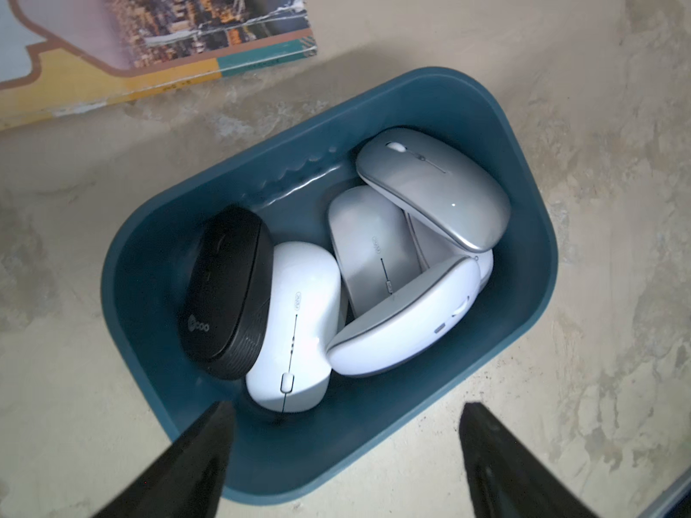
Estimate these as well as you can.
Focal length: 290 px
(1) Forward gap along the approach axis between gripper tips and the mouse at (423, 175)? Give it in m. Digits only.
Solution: 0.122
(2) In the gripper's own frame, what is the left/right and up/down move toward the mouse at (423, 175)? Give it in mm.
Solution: 46 right; 45 up
